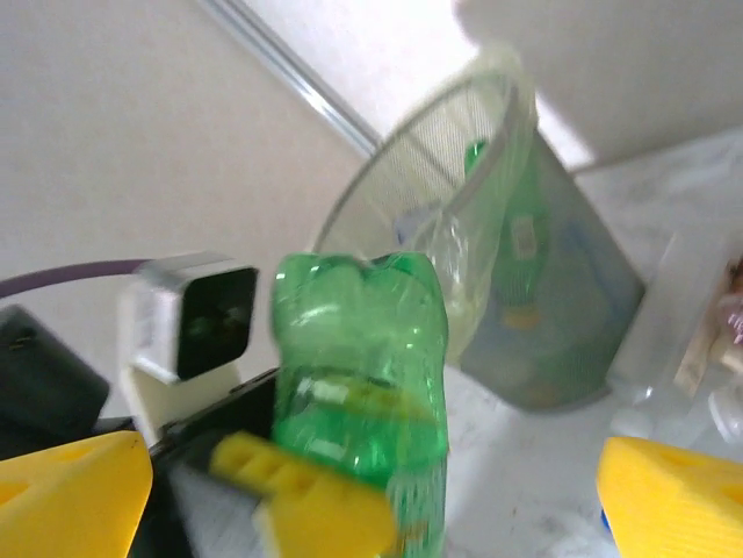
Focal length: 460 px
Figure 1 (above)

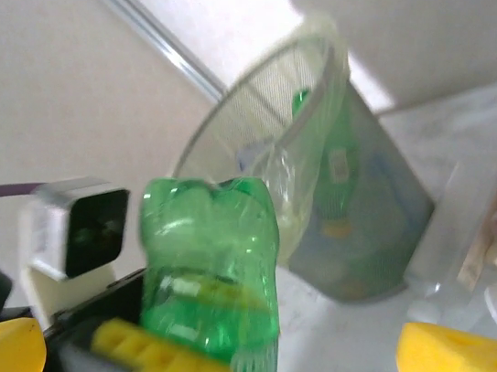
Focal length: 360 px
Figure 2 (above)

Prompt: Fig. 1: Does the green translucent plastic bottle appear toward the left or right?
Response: right

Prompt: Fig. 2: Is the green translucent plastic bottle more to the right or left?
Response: right

